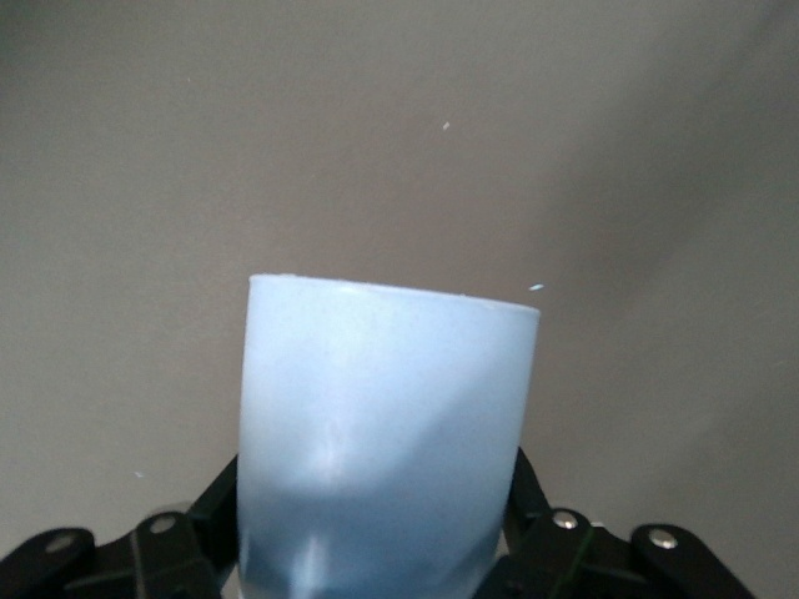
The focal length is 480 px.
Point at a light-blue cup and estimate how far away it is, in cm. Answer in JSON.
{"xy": [383, 393], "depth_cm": 10.1}
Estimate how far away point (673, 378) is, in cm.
41.1
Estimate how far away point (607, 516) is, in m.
0.441
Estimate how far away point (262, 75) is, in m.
0.371
